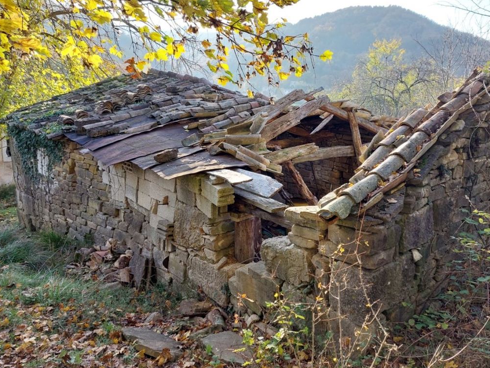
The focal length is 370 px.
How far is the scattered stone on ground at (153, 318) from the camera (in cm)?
423.4
